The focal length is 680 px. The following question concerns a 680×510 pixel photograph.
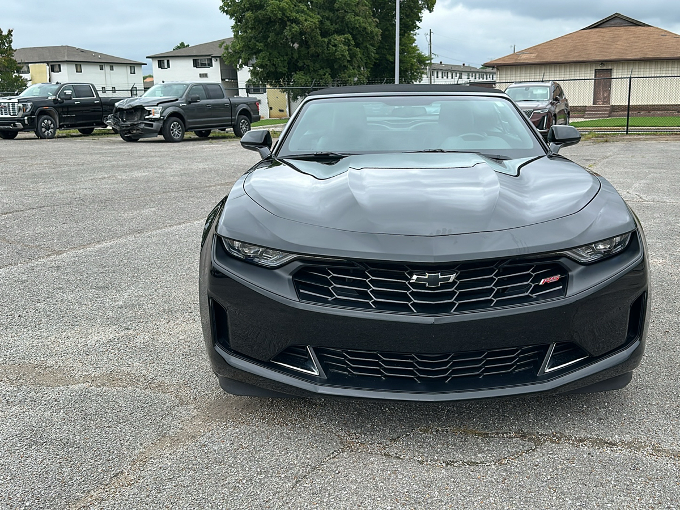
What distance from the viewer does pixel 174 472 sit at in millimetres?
2538

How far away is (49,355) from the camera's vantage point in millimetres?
3726

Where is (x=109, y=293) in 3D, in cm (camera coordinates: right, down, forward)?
(-160, 27, 484)

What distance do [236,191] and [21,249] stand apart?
3821mm

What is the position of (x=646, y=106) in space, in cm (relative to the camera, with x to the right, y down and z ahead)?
(1726, -834, 3712)

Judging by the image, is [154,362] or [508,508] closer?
[508,508]

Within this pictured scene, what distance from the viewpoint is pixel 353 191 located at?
116 inches

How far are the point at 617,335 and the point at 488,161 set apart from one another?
1.31m

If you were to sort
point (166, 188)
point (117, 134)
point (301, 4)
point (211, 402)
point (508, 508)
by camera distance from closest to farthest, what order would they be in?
point (508, 508)
point (211, 402)
point (166, 188)
point (117, 134)
point (301, 4)

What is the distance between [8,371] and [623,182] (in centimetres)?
906

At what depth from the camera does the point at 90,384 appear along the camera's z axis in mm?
3344

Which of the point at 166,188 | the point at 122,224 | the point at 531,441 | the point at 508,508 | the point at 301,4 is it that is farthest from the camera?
the point at 301,4

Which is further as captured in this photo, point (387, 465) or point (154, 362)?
point (154, 362)

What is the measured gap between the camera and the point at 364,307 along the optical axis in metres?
2.50

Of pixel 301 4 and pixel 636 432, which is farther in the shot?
pixel 301 4

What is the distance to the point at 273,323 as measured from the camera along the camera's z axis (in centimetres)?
260

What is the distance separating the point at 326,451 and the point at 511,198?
129cm

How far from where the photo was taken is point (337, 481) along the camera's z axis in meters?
2.43

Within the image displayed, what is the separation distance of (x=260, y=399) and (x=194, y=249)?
10.6 feet

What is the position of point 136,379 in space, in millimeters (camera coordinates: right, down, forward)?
(-990, 609, 3382)

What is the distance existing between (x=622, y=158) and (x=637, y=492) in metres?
12.9

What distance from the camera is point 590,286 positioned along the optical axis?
2.51 metres

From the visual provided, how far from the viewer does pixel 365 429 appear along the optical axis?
9.17ft
